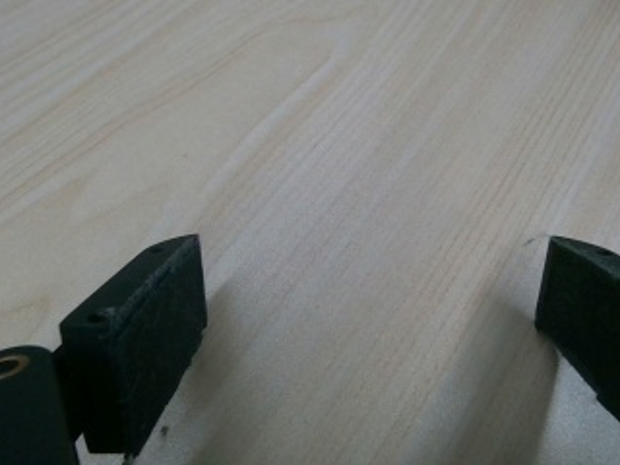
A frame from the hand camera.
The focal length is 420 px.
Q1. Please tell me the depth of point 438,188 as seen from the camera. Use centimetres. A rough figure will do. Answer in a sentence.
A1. The z-distance from the camera to point 438,188 is 12 cm.

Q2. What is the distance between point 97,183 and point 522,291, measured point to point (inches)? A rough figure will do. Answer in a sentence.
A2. The actual distance between point 97,183 and point 522,291 is close to 5 in.

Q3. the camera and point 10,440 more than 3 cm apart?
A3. yes

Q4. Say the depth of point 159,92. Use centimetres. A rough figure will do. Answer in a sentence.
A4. Measured from the camera, point 159,92 is 14 cm away.

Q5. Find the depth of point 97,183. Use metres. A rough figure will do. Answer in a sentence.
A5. The depth of point 97,183 is 0.13 m.

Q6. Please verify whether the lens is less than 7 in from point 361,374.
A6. yes

